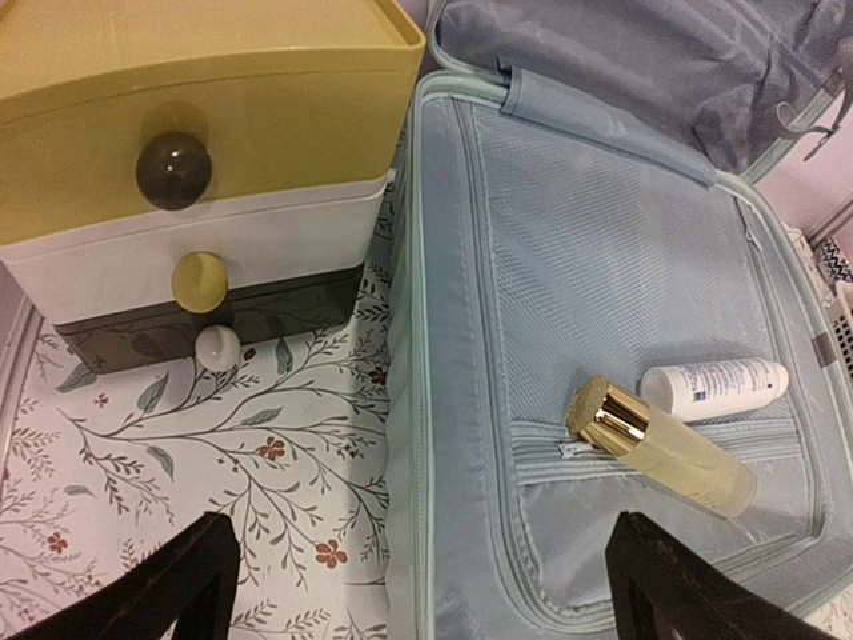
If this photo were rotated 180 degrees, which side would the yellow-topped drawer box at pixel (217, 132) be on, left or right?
right
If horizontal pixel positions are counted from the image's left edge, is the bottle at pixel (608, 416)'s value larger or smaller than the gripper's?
larger
